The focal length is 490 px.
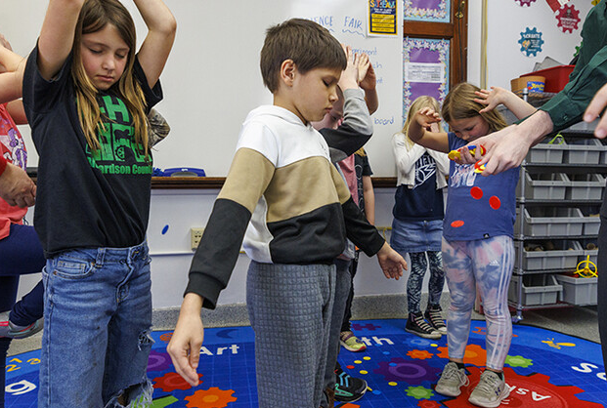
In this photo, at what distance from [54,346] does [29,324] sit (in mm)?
459

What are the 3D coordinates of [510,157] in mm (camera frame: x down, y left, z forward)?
(-100, -454, 1051)

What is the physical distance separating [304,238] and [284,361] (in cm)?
26

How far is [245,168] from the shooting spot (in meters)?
0.97

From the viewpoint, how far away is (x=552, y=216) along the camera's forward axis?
2958mm

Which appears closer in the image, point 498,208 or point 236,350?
point 498,208

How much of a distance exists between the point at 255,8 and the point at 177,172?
105 cm

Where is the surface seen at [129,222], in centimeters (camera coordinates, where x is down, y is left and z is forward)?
(4, 37, 111)

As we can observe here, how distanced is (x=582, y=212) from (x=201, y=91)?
243 cm

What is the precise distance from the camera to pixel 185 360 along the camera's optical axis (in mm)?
817

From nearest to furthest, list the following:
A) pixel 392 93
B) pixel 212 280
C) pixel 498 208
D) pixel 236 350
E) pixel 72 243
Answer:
pixel 212 280 < pixel 72 243 < pixel 498 208 < pixel 236 350 < pixel 392 93

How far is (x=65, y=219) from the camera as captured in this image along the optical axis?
105cm

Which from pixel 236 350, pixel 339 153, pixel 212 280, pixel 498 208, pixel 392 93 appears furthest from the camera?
pixel 392 93

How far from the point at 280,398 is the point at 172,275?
2059 millimetres

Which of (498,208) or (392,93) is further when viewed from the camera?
(392,93)

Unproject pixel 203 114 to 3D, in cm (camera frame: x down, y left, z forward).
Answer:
(-51, 56, 292)

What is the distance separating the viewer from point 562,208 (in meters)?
3.00

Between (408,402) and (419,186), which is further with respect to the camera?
(419,186)

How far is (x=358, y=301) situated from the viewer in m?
3.08

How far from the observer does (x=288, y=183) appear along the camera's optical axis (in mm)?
1054

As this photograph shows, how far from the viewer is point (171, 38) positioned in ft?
4.07

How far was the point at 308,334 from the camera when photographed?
101 centimetres

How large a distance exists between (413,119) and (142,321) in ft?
4.54
